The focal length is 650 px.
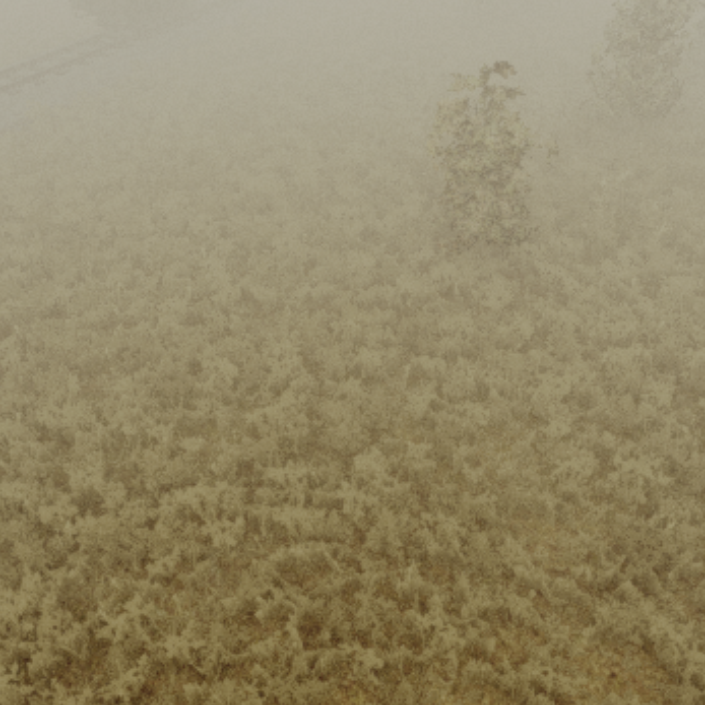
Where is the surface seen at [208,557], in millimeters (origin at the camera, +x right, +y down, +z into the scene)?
(-1804, 2481, 8080)

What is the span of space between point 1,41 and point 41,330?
2263 cm

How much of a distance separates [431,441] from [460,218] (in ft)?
14.7

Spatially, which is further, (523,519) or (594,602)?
(523,519)

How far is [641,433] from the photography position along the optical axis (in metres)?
9.58

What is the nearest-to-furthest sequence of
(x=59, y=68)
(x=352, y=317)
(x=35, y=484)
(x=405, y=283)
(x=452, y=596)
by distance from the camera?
(x=452, y=596)
(x=35, y=484)
(x=352, y=317)
(x=405, y=283)
(x=59, y=68)

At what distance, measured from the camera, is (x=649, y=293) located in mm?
11953

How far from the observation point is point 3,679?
21.3ft

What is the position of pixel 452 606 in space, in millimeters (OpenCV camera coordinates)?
(1041, 2757, 7663)

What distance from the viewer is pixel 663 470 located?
8608 millimetres

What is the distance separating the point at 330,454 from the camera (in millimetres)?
9074

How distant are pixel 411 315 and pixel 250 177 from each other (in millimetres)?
5875

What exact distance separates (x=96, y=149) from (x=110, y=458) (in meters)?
10.7

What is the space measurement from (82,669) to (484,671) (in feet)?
13.8

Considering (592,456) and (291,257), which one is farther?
(291,257)

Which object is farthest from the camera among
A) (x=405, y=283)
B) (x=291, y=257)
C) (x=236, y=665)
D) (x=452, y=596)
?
(x=291, y=257)

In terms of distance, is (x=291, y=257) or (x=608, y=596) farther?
(x=291, y=257)

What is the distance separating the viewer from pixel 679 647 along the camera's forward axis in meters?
7.19

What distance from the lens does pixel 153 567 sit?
7.66 metres

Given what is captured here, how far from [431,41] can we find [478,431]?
59.2 ft

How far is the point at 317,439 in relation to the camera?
947cm

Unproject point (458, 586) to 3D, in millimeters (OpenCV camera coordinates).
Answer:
(1111, 2537, 7658)

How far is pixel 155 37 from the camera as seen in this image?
23579mm
